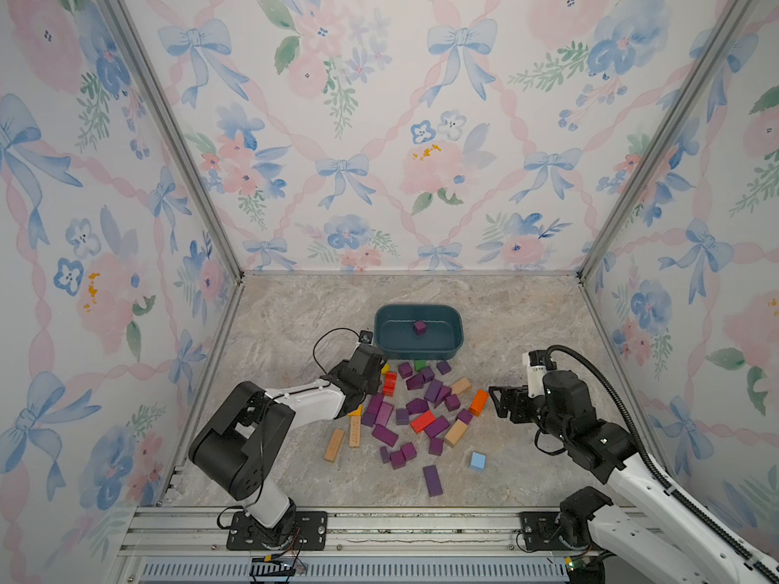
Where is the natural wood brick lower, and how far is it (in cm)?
(456, 431), 87.4 cm
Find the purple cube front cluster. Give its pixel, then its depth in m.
(409, 450), 0.843 m
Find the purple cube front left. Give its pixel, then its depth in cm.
(398, 460), 83.9 cm
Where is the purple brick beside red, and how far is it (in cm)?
(434, 429), 89.5 cm
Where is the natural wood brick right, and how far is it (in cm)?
(463, 385), 96.3 cm
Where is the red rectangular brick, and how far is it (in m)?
(419, 424), 0.899 m
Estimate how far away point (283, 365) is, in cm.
101.4
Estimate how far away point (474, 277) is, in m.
1.224
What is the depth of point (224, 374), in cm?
99.6
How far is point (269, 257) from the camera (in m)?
1.219
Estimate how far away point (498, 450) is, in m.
0.870
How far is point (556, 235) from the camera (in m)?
1.154
